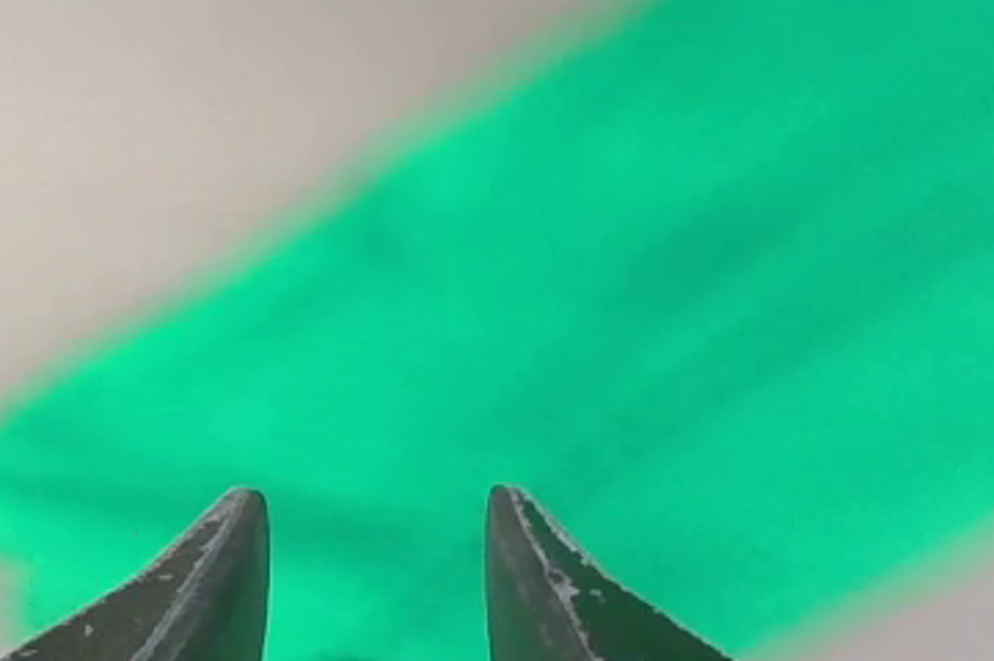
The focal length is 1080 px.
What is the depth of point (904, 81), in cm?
28.6
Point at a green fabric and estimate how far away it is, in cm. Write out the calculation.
Position in the image: (838, 249)
Edges: (545, 66), (876, 579)
Apparent span = √((876 - 545)² + (579 - 66)²) = 611 px
Actual span ≈ 17.7 cm
Distance from the camera = focal length × actual span / apparent span = 1080 × 17.7 / 611 = 31.3 cm
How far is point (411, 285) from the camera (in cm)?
29.6
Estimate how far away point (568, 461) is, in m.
0.30
